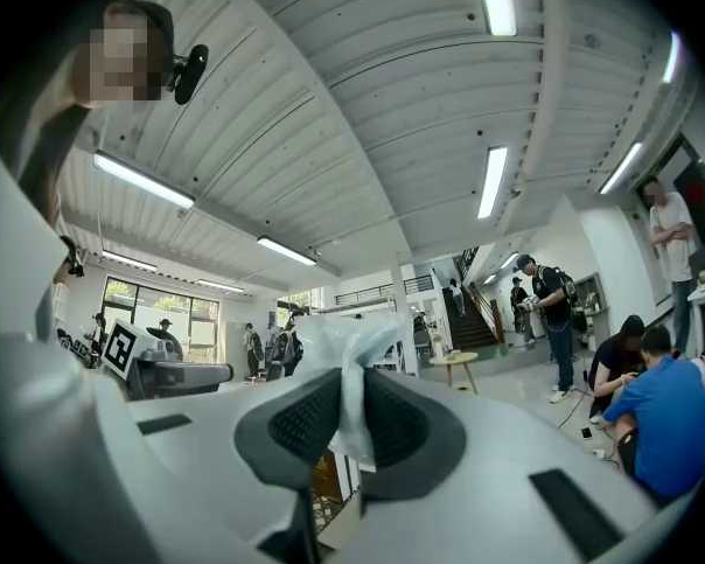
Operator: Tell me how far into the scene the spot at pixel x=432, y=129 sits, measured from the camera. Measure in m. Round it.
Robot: 1.31 m.
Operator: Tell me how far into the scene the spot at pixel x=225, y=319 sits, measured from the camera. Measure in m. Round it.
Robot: 4.86 m.
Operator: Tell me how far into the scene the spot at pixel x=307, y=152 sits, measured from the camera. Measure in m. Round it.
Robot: 1.54 m.
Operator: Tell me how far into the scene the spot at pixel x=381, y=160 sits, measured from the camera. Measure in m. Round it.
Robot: 1.70 m.
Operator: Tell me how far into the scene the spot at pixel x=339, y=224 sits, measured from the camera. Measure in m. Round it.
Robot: 2.75 m.
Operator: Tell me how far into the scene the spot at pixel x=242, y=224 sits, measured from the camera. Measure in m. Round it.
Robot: 2.25 m.
